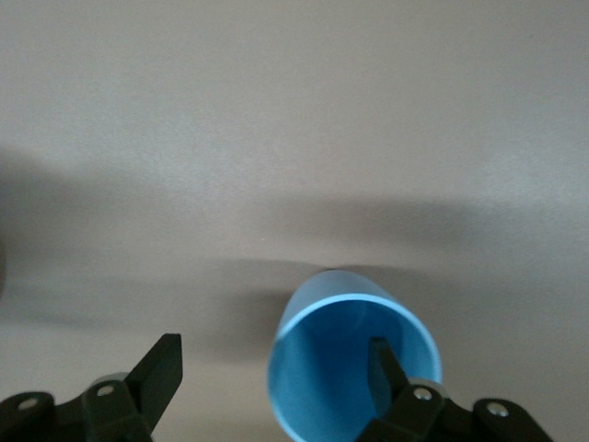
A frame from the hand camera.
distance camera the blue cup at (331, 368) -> It's roughly 22.9 centimeters from the lens.
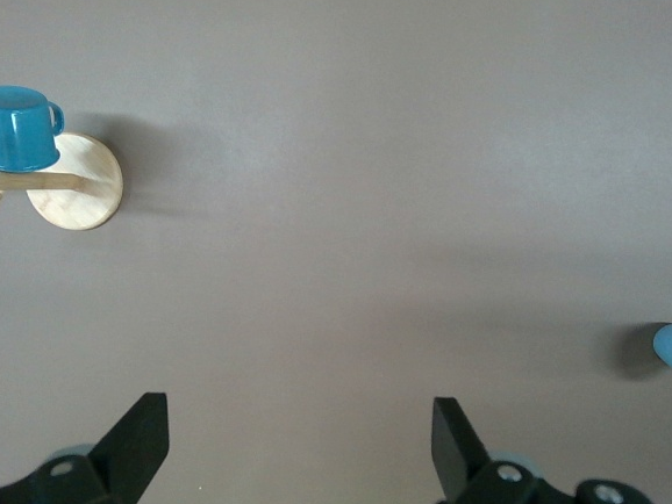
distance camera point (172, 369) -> It's roughly 64.6 centimeters from the lens.
